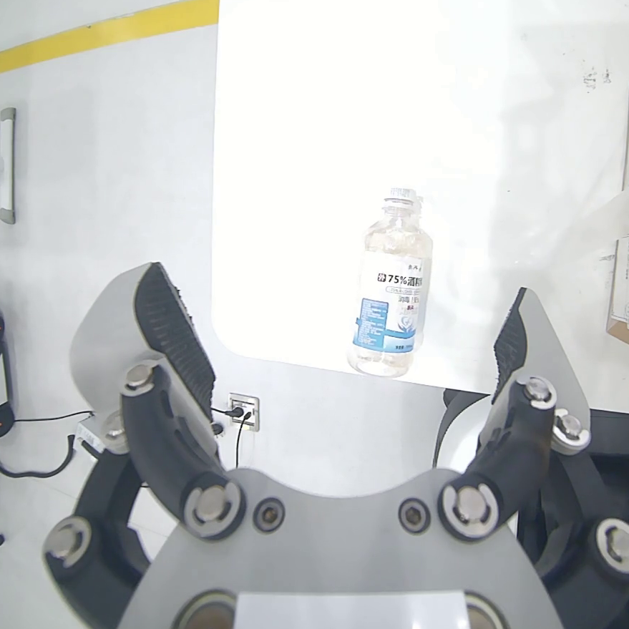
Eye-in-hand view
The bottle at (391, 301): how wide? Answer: Close to 0.065 m.
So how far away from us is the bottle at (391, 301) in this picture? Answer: The camera is 0.313 m from the bottle at (391, 301).
